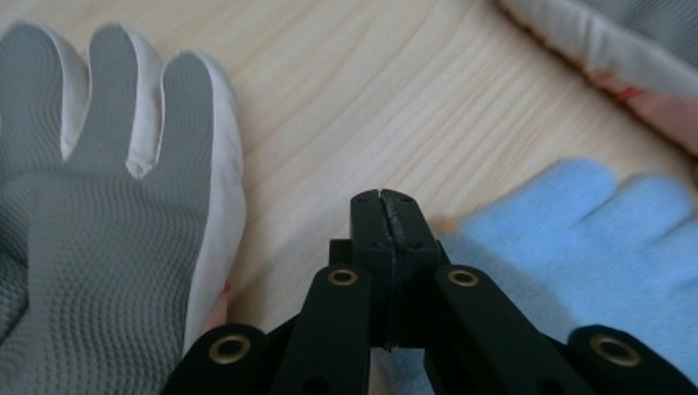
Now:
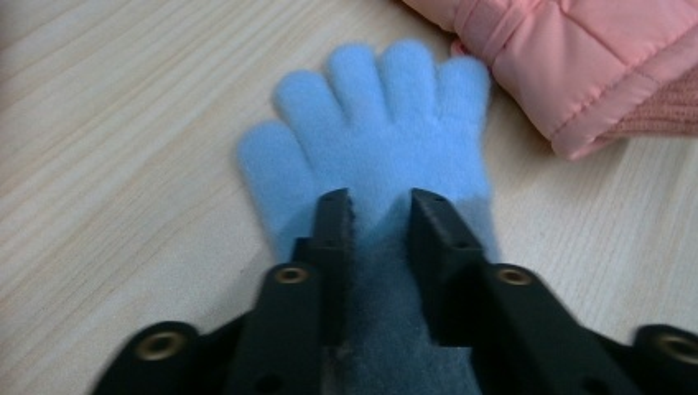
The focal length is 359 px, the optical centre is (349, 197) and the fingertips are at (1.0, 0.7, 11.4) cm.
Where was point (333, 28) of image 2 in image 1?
[557, 140]
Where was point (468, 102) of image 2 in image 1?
out of view
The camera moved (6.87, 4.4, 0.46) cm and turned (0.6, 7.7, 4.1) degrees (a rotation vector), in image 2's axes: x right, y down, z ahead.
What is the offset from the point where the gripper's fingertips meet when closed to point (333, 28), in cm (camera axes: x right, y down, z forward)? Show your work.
Same point in image 1: (557, 140)
Lens distortion: small
Corrected for the turn = (557, 140) rotated by (-0.6, -7.7, -4.1) degrees = (493, 135)
Disparity in x = 493 - 333 = 160 px
Pixels from centre = 493 - 349 = 144 px
Depth = (focal length * move right - pixels from centre * move ahead) / disparity = (359 * 6.87 - 144 * 0.46) / 160 = (2466.33 - 66.24) / 160 = 2400.09 / 160 = 15.0 cm
Right of the camera = (x - centre x) * depth / focal length = (333 - 349) * 15.0 / 359 = -0.7 cm
Down from the camera = (y - centre y) * depth / focal length = (28 - 197) * 15.0 / 359 = -7.1 cm
From the fingertips = (right, down, depth) - fingertips = (-0.7, -7.1, 15.0) - (1.0, 0.7, 11.4) = (-1.7, -7.8, 3.6) cm
Between the fingers? no
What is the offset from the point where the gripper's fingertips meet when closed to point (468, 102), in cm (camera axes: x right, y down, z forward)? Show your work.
Same point in image 1: out of view, so can't triangulate
Depth: about 11.6 cm
Right of the camera = (x - centre x) * depth / focal length = (468 - 349) * 11.6 / 359 = 3.8 cm
Down from the camera = (y - centre y) * depth / focal length = (102 - 197) * 11.6 / 359 = -3.1 cm
From the fingertips = (right, down, depth) - fingertips = (3.8, -3.1, 11.6) - (1.0, 0.7, 11.4) = (2.8, -3.8, 0.2) cm
Between the fingers? no
